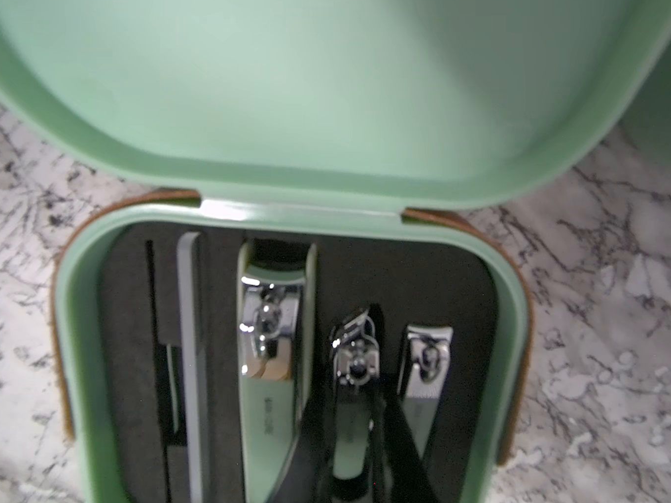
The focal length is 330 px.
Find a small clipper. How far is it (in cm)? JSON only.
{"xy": [425, 349], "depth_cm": 8.2}
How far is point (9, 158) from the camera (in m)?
0.084
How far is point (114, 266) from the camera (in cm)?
7.4
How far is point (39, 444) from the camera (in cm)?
10.4
